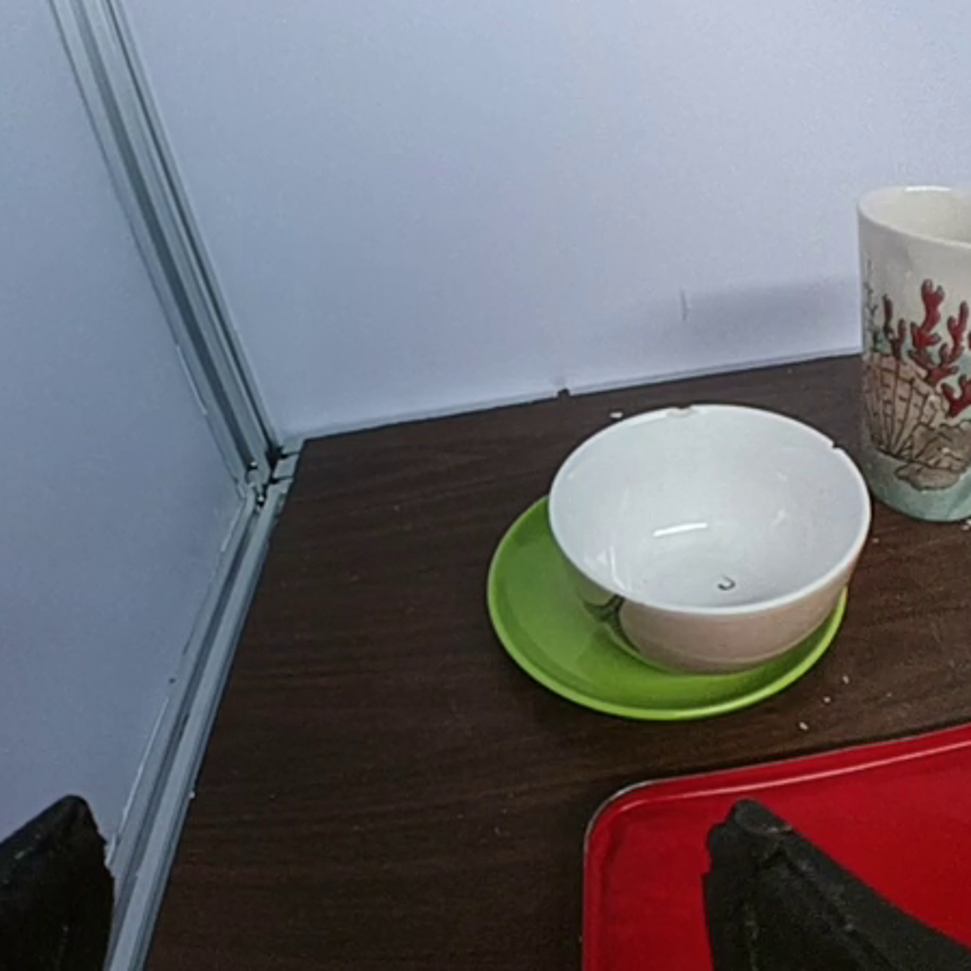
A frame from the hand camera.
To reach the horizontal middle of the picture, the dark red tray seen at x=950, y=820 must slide left.
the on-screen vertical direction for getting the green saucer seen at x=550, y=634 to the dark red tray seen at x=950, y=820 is down
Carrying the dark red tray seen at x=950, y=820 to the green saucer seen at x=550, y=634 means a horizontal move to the left in the frame.
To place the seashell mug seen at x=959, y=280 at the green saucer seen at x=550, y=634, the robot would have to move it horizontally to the left in the image.
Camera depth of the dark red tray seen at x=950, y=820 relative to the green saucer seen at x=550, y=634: closer.
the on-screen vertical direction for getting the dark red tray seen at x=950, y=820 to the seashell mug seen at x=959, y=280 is up
